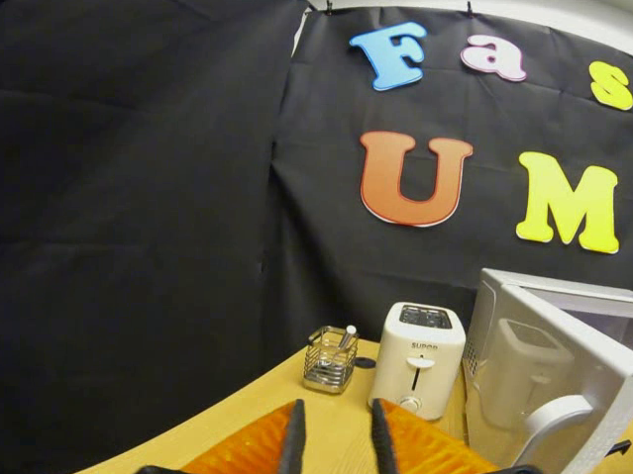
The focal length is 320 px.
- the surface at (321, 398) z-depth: 40.8 centimetres
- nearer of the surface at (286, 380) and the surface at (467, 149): the surface at (286, 380)
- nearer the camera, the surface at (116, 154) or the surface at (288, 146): the surface at (116, 154)
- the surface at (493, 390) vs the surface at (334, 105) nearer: the surface at (493, 390)
